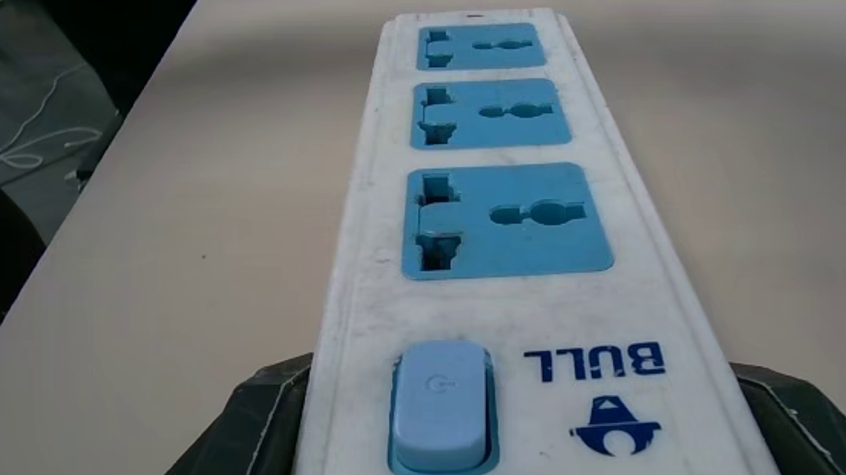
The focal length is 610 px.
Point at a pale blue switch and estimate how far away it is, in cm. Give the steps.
Pixel: (442, 377)
Edge pixels: (394, 406), (486, 406)
Size in the image = 486 − 394 = 92 px
Real size ≈ 1.0 cm
Depth = focal length × real size / size in the image = 610 × 1.0 / 92 = 6.6 cm
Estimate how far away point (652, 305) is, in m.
0.082
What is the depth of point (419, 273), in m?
0.090
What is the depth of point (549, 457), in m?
0.066
